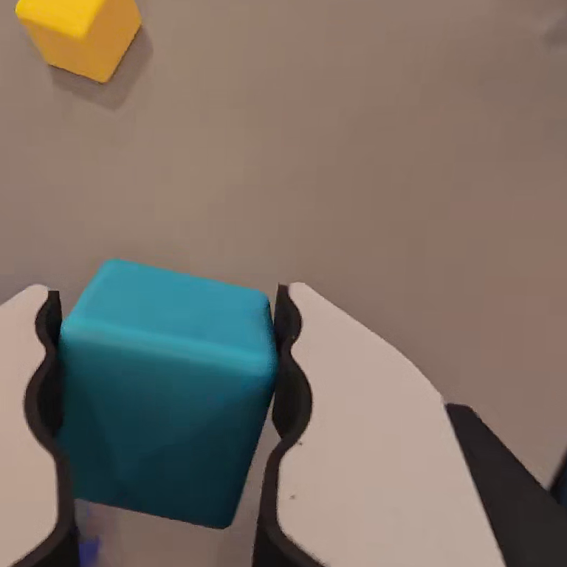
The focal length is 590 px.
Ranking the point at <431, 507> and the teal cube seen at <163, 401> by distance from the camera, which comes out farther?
teal cube seen at <163, 401>
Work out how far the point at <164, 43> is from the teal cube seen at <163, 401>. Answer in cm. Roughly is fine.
26
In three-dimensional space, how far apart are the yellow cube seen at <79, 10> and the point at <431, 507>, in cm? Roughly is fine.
28
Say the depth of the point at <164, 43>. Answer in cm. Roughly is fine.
32
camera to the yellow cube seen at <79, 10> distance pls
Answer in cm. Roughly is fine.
28
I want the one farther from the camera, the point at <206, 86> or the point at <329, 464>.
point at <206, 86>
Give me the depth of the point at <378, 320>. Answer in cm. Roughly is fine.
28
